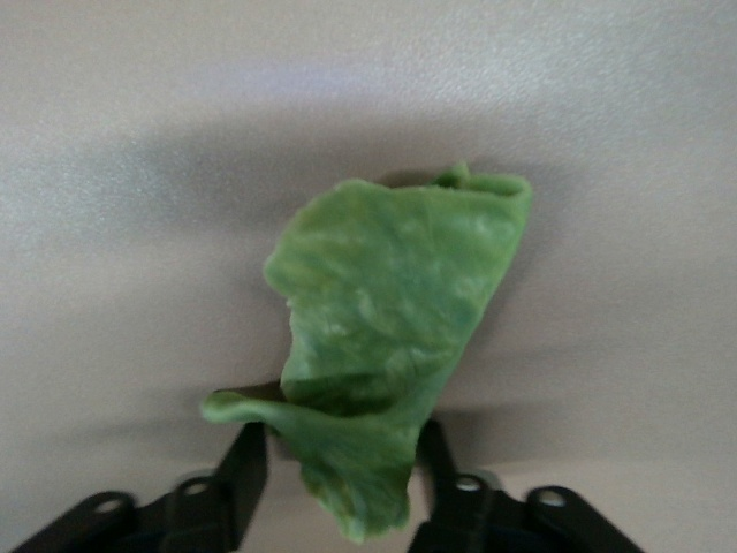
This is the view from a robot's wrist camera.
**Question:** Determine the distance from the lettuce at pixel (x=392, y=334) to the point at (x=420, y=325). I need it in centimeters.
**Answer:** 0.8 centimeters

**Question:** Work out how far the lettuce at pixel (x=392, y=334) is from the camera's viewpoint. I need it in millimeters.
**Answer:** 113 millimeters

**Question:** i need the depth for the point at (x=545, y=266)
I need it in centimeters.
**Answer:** 12.5 centimeters

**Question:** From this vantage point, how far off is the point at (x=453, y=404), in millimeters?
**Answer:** 142 millimeters

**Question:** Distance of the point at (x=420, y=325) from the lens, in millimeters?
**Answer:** 111 millimeters

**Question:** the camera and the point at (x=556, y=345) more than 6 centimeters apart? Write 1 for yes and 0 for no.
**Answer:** 1

